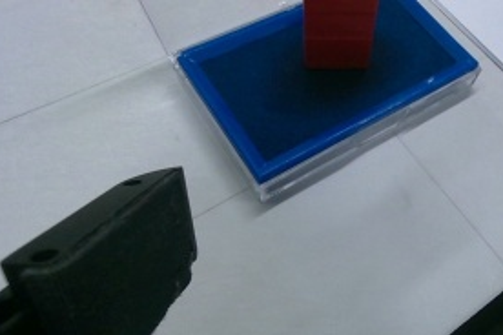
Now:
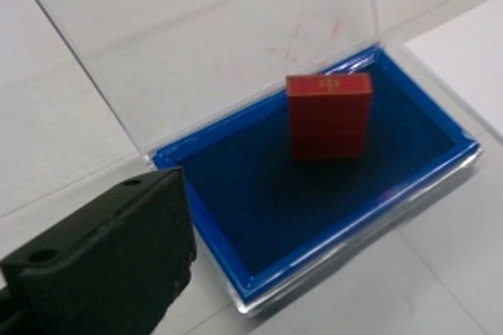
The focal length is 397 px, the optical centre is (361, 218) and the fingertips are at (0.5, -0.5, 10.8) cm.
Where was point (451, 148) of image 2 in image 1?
[451, 64]
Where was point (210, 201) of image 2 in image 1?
[229, 97]
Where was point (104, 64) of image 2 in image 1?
out of view
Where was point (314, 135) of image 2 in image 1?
[325, 40]
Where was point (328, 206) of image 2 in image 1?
[336, 108]
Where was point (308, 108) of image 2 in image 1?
[322, 8]
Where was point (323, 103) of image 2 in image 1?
[335, 5]
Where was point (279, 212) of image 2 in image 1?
[292, 110]
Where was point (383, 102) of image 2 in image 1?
[391, 21]
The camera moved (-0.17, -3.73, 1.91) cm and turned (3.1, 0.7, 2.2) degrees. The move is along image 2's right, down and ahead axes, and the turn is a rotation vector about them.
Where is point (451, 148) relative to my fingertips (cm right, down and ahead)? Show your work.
Match in image 1: (451, 64)
Lens distortion: small
Corrected for the turn = (451, 64) rotated by (-3.1, -0.7, -2.2) degrees = (439, 85)
Parallax in y = 85 − 148 = -63 px
Pixels from centre = 85 − 218 = -133 px
Depth = (focal length × move down − pixels from centre × move ahead) / parallax = (397 × (-3.73) − (-133) × 1.91) / (-63) = (-1480.81 − (-254.03)) / (-63) = -1226.78 / (-63) = 19.5 cm
Right of the camera = (x − centre x) × depth / focal length = (451 − 361) × 19.5 / 397 = 4.4 cm
Down from the camera = (y − centre y) × depth / focal length = (148 − 218) × 19.5 / 397 = -3.4 cm
From the fingertips = (right, down, depth) − fingertips = (4.4, -3.4, 19.5) − (0.5, -0.5, 10.8) = (3.9, -2.9, 8.7) cm
Is that point where the fingertips would close? no
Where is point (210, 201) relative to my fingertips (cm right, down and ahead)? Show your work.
Match in image 1: (229, 97)
Lens distortion: small
Corrected for the turn = (229, 97) rotated by (-3.1, -0.7, -2.2) degrees = (221, 125)
Parallax in y = 125 − 201 = -76 px
Pixels from centre = 125 − 218 = -93 px
Depth = (focal length × move down − pixels from centre × move ahead) / parallax = (397 × (-3.73) − (-93) × 1.91) / (-76) = (-1480.81 − (-177.63)) / (-76) = -1303.18 / (-76) = 17.1 cm
Right of the camera = (x − centre x) × depth / focal length = (210 − 361) × 17.1 / 397 = -6.5 cm
Down from the camera = (y − centre y) × depth / focal length = (201 − 218) × 17.1 / 397 = -0.7 cm
From the fingertips = (right, down, depth) − fingertips = (-6.5, -0.7, 17.1) − (0.5, -0.5, 10.8) = (-7.0, -0.2, 6.3) cm
Is that point where the fingertips would close? no
